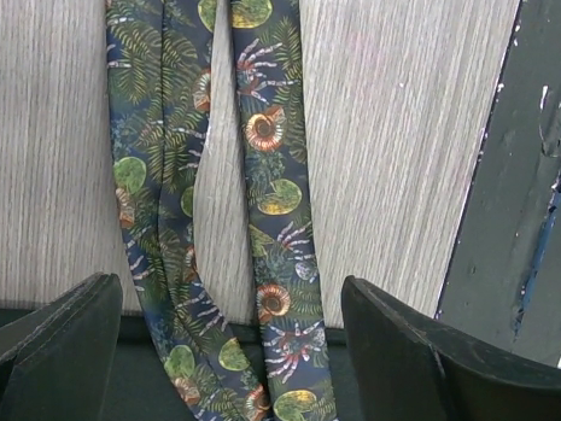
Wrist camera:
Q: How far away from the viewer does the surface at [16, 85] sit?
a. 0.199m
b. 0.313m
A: a
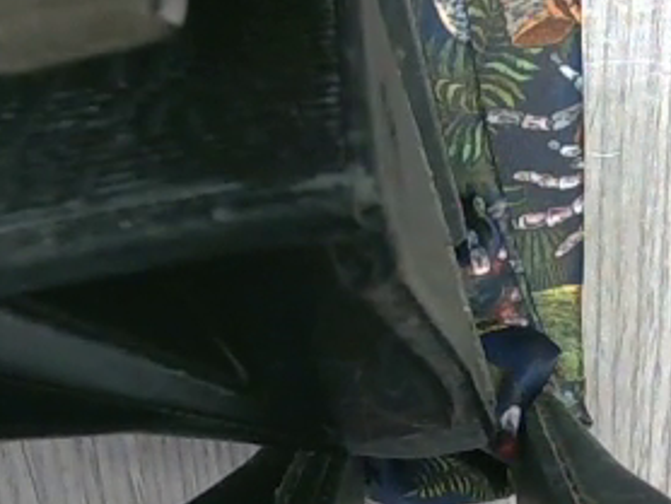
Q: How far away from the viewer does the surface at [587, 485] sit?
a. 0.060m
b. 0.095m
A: b
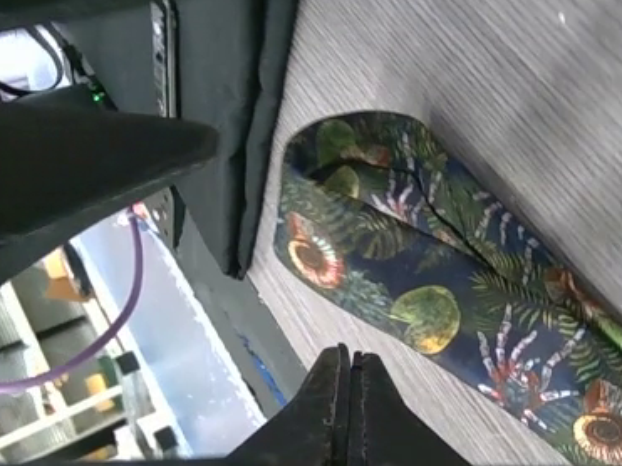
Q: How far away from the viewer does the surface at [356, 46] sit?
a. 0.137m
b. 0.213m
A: b
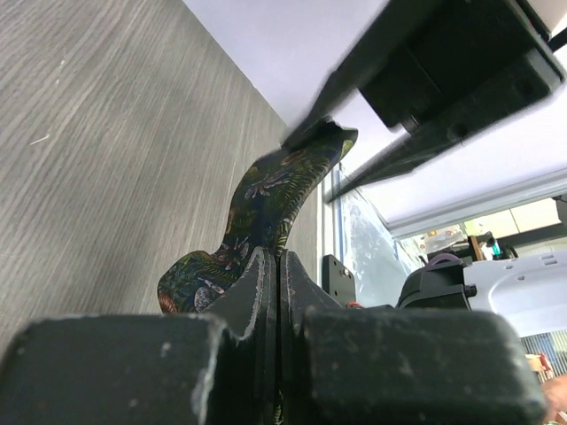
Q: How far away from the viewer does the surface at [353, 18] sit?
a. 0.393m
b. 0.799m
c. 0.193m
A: a
